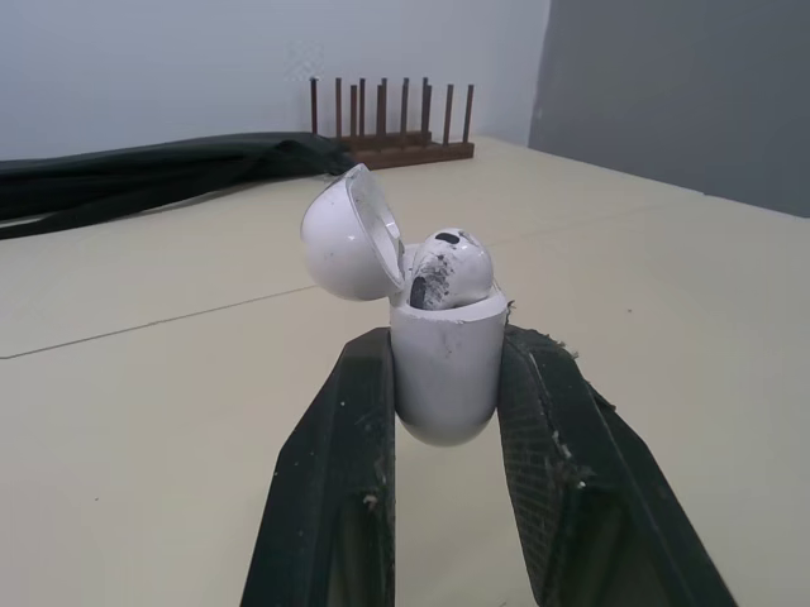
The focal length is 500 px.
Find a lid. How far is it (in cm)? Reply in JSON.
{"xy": [349, 233], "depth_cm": 7.8}
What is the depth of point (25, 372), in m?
0.239
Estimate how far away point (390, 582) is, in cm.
6.6
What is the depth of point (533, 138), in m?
0.930
